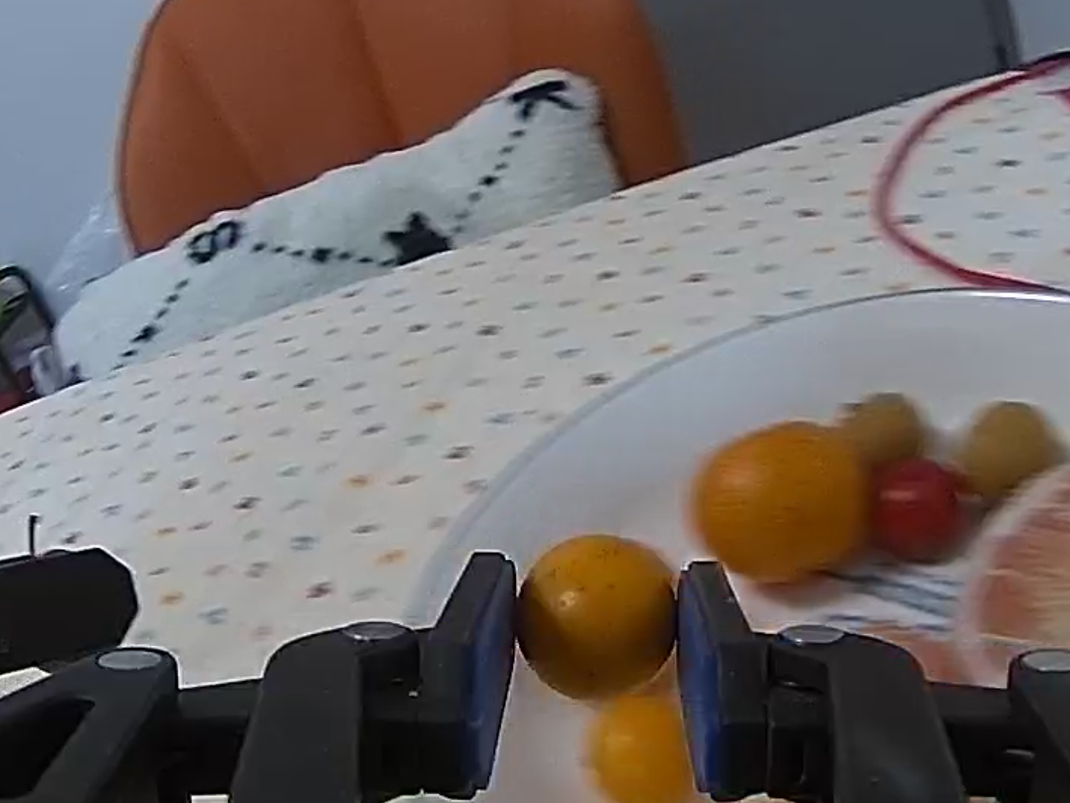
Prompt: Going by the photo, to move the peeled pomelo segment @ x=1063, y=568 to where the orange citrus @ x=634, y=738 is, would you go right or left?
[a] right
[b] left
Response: [b] left

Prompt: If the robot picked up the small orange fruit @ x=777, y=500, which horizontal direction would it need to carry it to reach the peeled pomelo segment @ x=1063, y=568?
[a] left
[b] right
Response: [b] right

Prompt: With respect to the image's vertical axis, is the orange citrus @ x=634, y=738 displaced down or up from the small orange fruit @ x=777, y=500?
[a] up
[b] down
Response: [b] down

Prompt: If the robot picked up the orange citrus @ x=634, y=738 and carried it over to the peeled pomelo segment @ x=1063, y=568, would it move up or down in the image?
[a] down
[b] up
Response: [b] up

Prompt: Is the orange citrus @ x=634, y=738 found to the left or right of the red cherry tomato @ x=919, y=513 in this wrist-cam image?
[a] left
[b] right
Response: [a] left

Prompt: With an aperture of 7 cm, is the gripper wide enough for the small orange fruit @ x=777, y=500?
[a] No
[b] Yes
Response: [b] Yes

